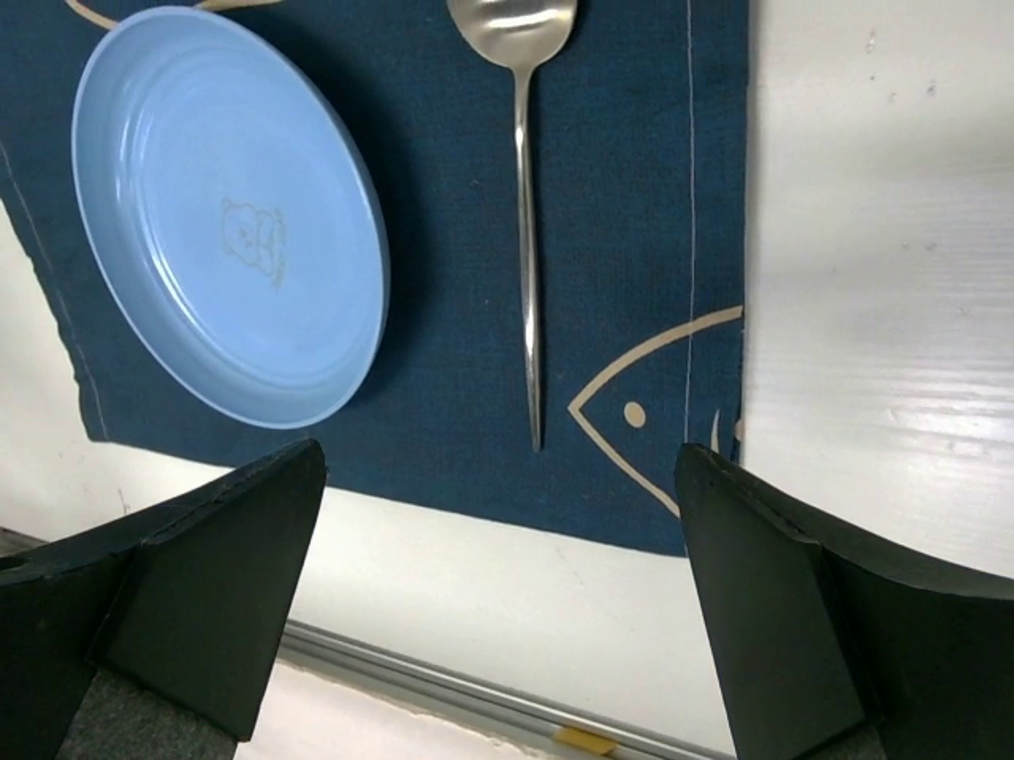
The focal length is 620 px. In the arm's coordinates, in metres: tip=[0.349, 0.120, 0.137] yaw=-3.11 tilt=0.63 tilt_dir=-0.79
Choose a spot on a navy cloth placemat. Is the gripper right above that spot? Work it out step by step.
Navy cloth placemat: at (639, 106)
Going straight down, the gripper lands at: (642, 311)
Error right in the picture: about -0.007 m
Error up in the picture: about 0.075 m
Picture right, in the arm's axes = (cos(yaw), sin(yaw)) = (cos(-3.11), sin(-3.11)) = (-1.000, -0.032)
Picture up, in the arm's axes = (-sin(yaw), cos(yaw)) = (0.032, -1.000)
Move = error right * picture right + error up * picture up = -0.007 * (-1.000, -0.032) + 0.075 * (0.032, -1.000) = (0.009, -0.075) m
New position = tip + move = (0.349, 0.120) + (0.009, -0.075) = (0.358, 0.045) m
Distance to move = sqrt(0.009^2 + (-0.075)^2) = 0.076 m
Lined up (within 0.02 m)? 0.076 >= 0.02, so no
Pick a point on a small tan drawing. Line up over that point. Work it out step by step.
Small tan drawing: at (251, 230)
Going straight down, the gripper lands at: (642, 311)
Error right in the picture: about -0.205 m
Error up in the picture: about 0.014 m
Picture right, in the arm's axes = (cos(yaw), sin(yaw)) = (cos(-3.11), sin(-3.11)) = (-1.000, -0.032)
Picture up, in the arm's axes = (-sin(yaw), cos(yaw)) = (0.032, -1.000)
Move = error right * picture right + error up * picture up = -0.205 * (-1.000, -0.032) + 0.014 * (0.032, -1.000) = (0.205, -0.007) m
New position = tip + move = (0.349, 0.120) + (0.205, -0.007) = (0.554, 0.113) m
Distance to move = sqrt(0.205^2 + (-0.007)^2) = 0.205 m
Lined up before moving (within 0.02 m)? 0.205 >= 0.02, so no
